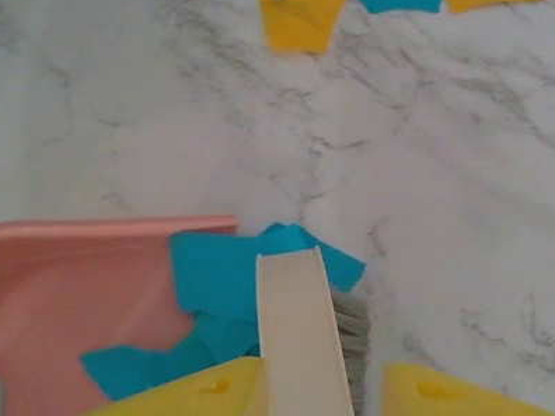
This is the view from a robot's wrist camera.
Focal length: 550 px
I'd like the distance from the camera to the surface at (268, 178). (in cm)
It's about 27.2 centimeters away.
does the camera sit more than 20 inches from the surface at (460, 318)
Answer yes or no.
No.
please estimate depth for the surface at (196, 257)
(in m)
Approximately 0.248 meters.
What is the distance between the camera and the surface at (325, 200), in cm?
Roughly 26.7 centimeters.
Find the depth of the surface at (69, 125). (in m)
Around 0.286 meters.
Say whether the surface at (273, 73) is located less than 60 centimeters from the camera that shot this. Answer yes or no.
Yes.
